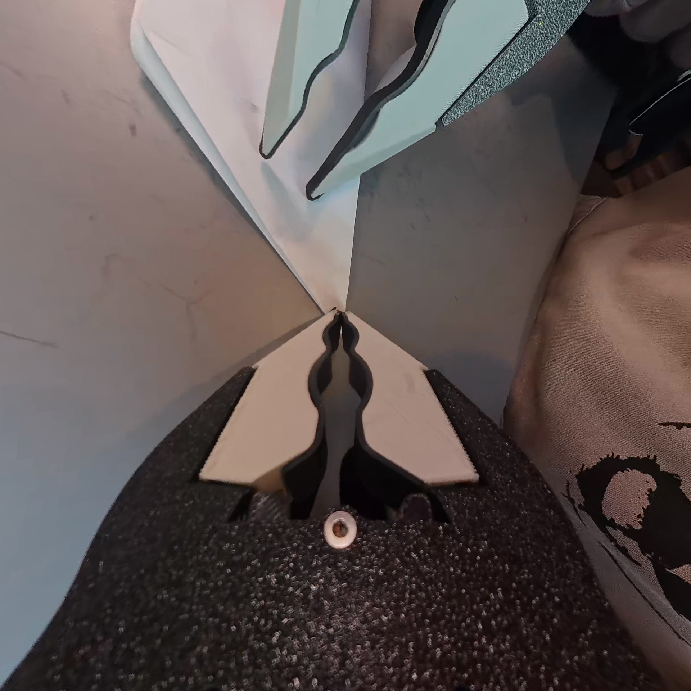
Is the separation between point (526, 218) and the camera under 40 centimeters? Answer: yes
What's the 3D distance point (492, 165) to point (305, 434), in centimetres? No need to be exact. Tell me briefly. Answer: approx 25 centimeters
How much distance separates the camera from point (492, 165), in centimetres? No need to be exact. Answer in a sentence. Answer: The camera is 22 centimeters from point (492, 165).
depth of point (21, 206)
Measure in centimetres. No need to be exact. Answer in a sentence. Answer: I'd say 11 centimeters.
